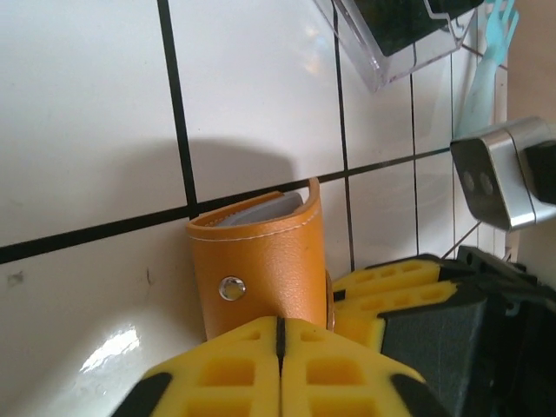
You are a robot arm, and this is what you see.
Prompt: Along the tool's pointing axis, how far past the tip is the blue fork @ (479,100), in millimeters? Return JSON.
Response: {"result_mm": 281}

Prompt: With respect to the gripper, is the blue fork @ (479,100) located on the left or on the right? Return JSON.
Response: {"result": "right"}

